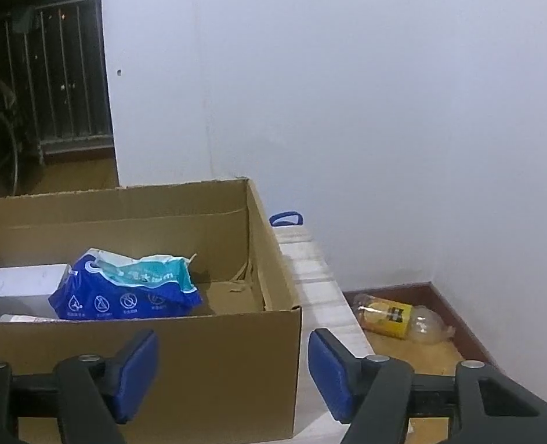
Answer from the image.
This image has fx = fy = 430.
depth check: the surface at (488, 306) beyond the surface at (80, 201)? Yes.
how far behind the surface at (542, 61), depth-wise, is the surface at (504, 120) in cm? Around 13.8 cm.
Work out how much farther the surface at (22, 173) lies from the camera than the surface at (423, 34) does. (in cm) Around 114.5 cm.
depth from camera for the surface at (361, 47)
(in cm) Around 83.5 cm.
